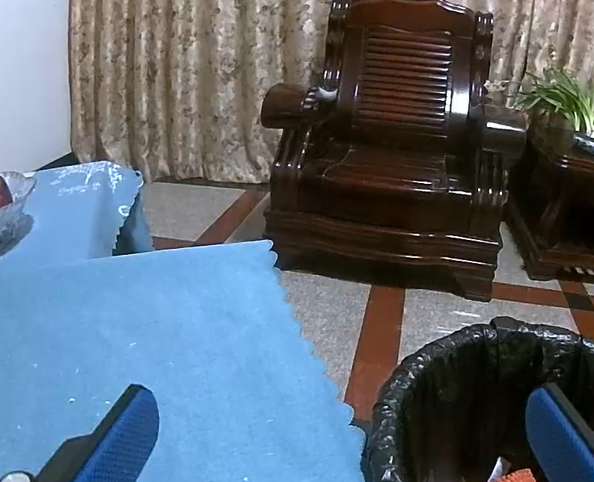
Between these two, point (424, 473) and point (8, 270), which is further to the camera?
point (8, 270)

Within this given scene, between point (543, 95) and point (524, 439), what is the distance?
1.57 meters

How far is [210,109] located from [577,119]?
1773 millimetres

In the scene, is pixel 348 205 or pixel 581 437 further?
pixel 348 205

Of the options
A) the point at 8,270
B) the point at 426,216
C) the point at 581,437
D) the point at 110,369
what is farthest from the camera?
the point at 426,216

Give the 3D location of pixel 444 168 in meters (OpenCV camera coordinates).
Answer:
(0.547, -0.276, 1.644)

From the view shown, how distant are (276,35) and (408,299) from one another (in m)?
1.48

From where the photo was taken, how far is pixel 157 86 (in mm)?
2348

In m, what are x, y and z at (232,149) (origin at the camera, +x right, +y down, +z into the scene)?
(-0.352, -0.491, 2.435)

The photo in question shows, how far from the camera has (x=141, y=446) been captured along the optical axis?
103 millimetres

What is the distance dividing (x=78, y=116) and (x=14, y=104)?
0.52m

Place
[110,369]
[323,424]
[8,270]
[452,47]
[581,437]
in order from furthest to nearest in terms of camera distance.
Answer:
[452,47] → [8,270] → [110,369] → [323,424] → [581,437]

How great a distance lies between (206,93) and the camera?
91.64 inches

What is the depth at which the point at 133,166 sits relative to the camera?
256.3cm

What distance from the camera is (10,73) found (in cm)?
194.3

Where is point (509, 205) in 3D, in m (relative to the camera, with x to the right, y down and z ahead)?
(0.991, -0.175, 1.992)

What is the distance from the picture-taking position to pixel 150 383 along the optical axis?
0.45 m

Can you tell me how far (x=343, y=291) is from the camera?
1.53 metres

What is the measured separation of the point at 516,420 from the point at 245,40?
216.6 centimetres

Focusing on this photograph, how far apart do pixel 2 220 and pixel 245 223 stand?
4.410 feet

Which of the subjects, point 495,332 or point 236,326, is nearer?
point 495,332

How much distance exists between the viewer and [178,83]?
2.31 meters

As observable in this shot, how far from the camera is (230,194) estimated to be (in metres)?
2.33
